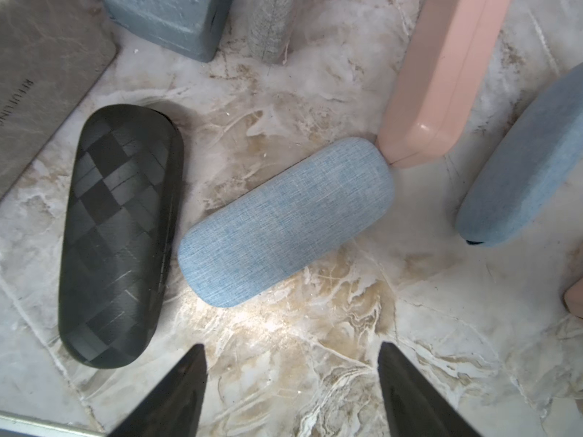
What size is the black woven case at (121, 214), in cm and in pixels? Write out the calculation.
True size ≈ 15.9 cm
Edge pixels: (98, 368), (139, 106)
Size in the image = √((139 - 98)² + (368 - 106)²) = 265 px
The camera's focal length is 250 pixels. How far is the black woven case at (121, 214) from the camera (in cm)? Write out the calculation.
Depth = focal length · true size / size in the image = 250 · 15.9 / 265 = 15.0 cm
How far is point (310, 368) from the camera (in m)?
0.207
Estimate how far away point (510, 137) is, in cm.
20.4
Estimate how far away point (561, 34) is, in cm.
22.3
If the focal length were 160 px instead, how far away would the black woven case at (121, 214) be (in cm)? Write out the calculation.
Depth = focal length · true size / size in the image = 160 · 15.9 / 265 = 9.6 cm
